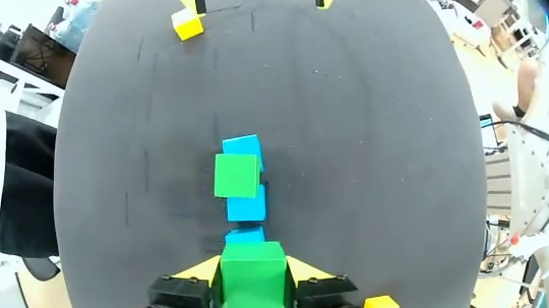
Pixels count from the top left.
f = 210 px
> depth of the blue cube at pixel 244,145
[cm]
It's 18.1cm away.
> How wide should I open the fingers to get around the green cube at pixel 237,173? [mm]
32mm or so.
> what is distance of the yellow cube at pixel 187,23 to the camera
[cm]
Depth: 20.0cm.
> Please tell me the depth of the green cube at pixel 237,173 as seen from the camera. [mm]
I'd say 150mm.
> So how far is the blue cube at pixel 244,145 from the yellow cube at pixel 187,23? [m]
0.175m or so.
